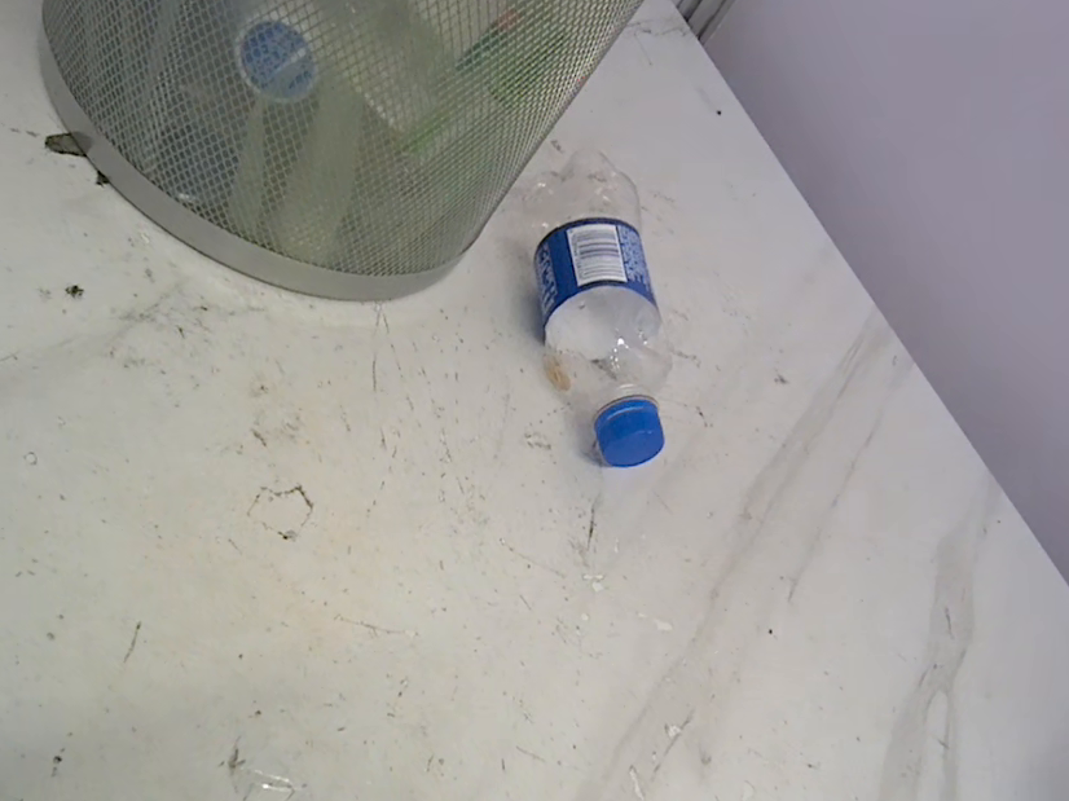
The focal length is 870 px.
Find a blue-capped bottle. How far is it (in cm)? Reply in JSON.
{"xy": [588, 259], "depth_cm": 42.2}
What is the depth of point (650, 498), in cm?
43.2
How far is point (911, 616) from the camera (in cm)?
49.7
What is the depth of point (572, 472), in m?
0.413
